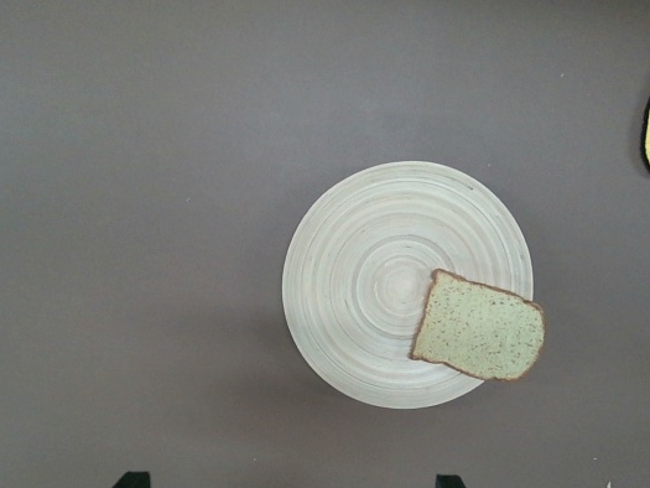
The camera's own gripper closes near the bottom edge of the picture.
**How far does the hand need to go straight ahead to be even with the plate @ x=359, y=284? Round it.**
~17 inches

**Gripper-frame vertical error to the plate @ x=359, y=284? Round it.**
2 inches up

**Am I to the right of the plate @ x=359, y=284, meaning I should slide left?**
no

